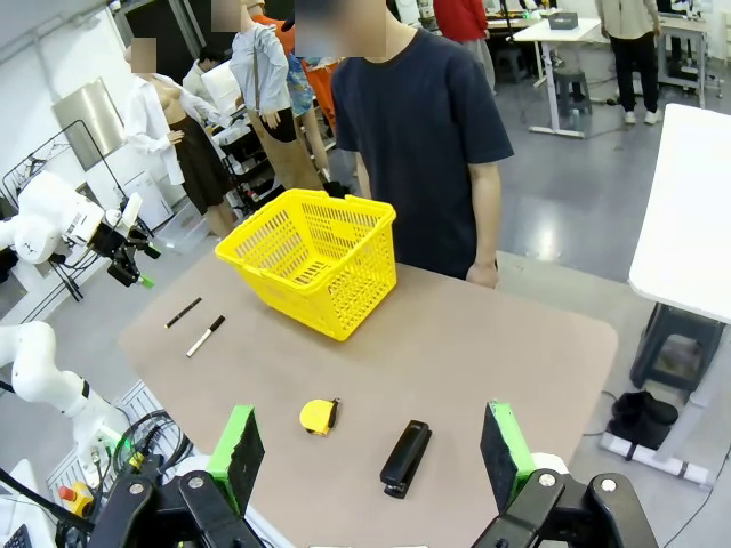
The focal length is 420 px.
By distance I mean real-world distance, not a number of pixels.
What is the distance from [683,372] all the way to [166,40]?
4.619 meters

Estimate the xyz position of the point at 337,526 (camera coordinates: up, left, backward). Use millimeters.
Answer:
(-379, 34, -584)

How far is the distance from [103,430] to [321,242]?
0.872m

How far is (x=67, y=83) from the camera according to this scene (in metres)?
2.982

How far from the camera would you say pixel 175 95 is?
7.610ft

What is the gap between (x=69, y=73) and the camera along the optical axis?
2952 mm

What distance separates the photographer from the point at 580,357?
0.614 meters

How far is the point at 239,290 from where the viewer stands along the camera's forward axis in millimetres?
1209

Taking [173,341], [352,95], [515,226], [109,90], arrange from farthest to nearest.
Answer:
1. [109,90]
2. [515,226]
3. [173,341]
4. [352,95]

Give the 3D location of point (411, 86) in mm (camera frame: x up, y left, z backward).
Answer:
(379, -99, -722)

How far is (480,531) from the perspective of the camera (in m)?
0.496

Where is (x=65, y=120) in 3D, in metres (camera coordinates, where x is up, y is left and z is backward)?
(1.614, 2.844, -3.097)

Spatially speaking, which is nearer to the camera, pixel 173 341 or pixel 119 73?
pixel 173 341

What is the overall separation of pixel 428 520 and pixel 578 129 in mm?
3184

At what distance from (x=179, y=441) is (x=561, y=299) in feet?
5.321

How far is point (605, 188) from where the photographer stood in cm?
220.1

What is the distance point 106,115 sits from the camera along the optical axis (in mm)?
3373

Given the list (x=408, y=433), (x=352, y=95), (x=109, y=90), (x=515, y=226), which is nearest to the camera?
(x=408, y=433)

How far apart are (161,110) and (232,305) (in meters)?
1.741

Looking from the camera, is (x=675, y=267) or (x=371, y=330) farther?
(x=371, y=330)

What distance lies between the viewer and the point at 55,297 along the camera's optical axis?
3577mm

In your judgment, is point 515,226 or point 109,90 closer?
point 515,226

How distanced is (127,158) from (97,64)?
1062mm
